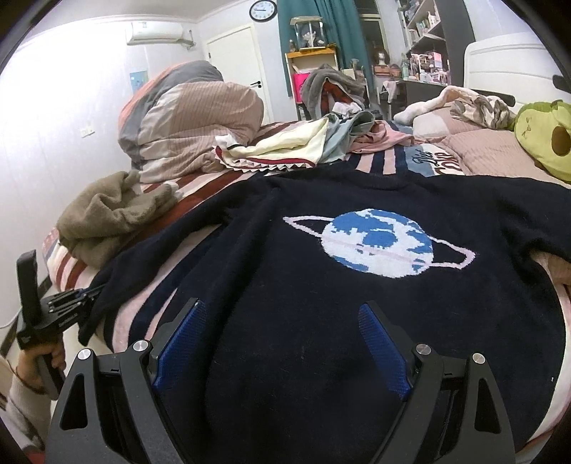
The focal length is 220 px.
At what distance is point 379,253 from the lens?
22.7 centimetres

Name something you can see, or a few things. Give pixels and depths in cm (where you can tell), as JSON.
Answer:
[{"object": "bundled striped quilt", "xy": [192, 129], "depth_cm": 64.0}, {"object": "blue-and-white ringed planet", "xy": [378, 243], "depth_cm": 24.0}, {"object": "avocado plush", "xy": [546, 135]}, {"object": "navy sweater", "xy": [321, 278], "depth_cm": 20.9}]

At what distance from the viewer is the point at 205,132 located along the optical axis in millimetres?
651

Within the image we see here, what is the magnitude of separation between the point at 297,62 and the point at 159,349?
3155 millimetres

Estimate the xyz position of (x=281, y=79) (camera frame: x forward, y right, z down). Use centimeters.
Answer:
(248.1, 2.3, -230.9)

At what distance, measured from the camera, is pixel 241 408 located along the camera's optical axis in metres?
0.12

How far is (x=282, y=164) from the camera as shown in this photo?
1.677 feet

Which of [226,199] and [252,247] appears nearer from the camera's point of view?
[252,247]

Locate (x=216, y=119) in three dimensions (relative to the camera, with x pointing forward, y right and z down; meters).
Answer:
(0.658, -0.221, -0.429)

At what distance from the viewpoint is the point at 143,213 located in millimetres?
319

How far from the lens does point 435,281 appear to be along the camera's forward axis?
0.18m

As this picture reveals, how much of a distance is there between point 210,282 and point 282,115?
3.23m

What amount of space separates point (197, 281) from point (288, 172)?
0.29m

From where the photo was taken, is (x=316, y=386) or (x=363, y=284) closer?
(x=316, y=386)

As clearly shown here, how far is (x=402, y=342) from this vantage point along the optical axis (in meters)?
0.07

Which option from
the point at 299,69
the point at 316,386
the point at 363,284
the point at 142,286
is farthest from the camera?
the point at 299,69

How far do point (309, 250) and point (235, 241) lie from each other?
3.80 inches

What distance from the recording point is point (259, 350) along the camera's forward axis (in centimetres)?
15.8
